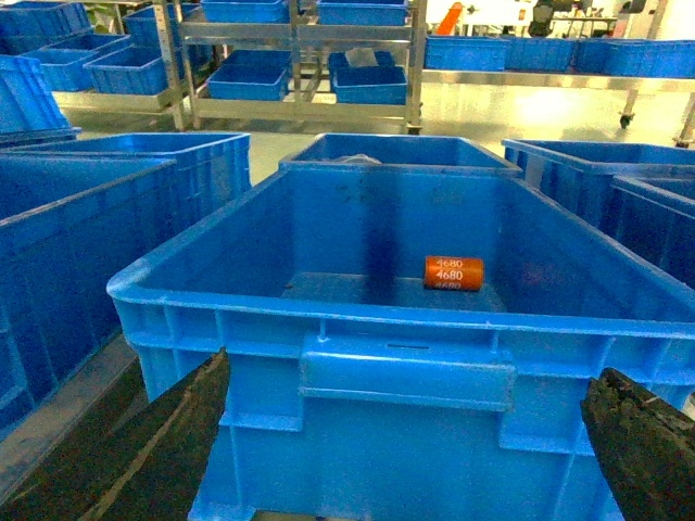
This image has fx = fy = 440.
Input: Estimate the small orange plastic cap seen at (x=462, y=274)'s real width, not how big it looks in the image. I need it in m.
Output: 0.043 meters.
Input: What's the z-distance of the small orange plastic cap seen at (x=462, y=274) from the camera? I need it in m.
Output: 0.584 meters.
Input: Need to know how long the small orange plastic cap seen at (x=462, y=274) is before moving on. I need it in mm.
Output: 78 millimeters.
